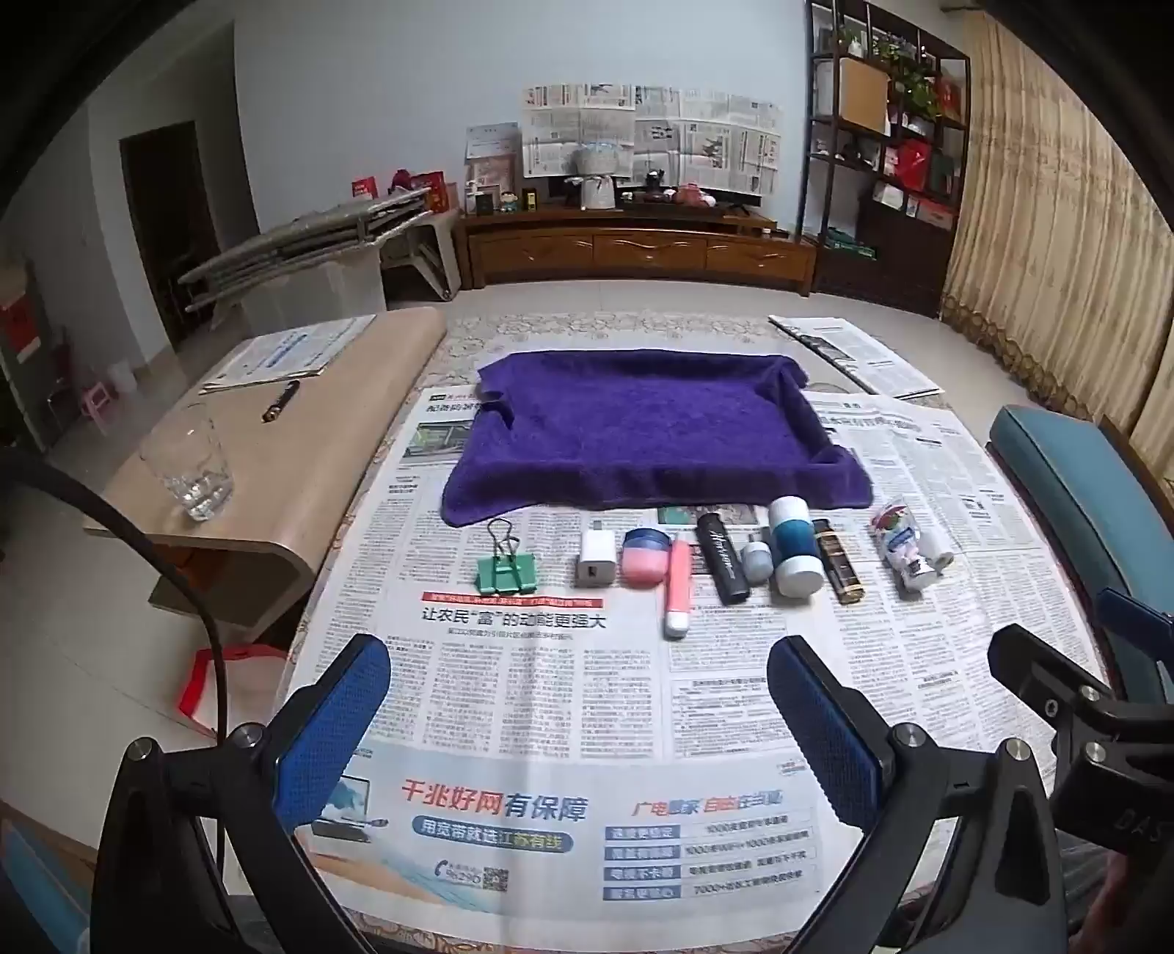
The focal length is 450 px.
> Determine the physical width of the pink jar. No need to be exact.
4 cm
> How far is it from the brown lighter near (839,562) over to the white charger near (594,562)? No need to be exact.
20 cm
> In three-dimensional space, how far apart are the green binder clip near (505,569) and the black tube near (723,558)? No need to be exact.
16 cm
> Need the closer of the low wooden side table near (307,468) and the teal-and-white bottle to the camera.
the teal-and-white bottle
